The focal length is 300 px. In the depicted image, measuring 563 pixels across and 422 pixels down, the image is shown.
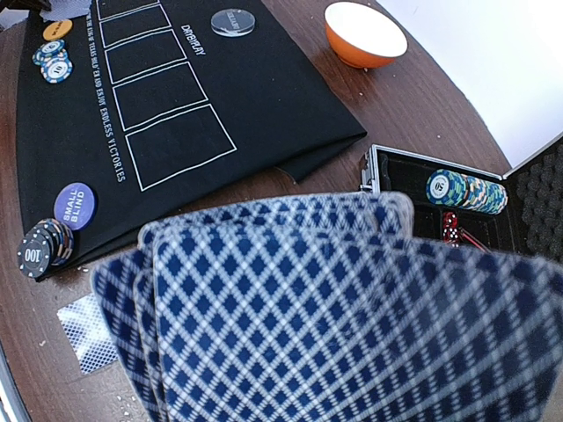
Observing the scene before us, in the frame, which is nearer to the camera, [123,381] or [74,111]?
[123,381]

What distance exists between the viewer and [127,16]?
32.8 centimetres

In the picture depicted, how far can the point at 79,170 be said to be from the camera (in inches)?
9.56

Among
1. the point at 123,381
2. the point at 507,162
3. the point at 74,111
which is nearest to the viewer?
the point at 123,381

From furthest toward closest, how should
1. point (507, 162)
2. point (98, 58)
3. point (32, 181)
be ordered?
point (507, 162), point (98, 58), point (32, 181)

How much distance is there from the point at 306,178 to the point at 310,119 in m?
0.063

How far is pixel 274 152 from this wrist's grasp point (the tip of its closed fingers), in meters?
0.213

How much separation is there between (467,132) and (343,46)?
0.230 m

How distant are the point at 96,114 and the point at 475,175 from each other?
1.453 feet

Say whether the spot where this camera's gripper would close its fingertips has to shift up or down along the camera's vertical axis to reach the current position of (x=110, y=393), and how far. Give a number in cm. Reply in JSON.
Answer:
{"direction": "down", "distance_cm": 10.1}

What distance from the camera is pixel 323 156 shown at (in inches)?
11.55

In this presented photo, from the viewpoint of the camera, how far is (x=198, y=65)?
313 millimetres

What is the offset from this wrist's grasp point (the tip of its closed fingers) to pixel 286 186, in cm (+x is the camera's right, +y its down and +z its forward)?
(-0.1, -7.6, 19.6)

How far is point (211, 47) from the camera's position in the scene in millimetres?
328

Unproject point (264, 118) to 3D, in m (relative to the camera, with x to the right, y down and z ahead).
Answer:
(-0.022, -0.092, 0.294)

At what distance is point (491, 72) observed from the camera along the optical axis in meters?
0.366

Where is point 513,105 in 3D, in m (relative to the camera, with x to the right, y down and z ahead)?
(0.359, -0.162, 0.356)

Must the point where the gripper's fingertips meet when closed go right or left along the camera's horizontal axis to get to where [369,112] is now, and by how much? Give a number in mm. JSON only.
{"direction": "right", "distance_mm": 102}

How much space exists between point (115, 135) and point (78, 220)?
93mm

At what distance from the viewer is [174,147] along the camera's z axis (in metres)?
0.267

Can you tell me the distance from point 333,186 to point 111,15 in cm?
40.6

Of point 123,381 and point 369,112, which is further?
point 369,112

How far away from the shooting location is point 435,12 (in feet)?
1.315

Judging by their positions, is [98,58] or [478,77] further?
[478,77]

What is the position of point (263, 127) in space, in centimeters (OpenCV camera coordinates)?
(-2.2, -8.1, 28.8)

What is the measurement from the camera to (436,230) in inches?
11.62

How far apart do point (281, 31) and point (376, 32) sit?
0.455 feet
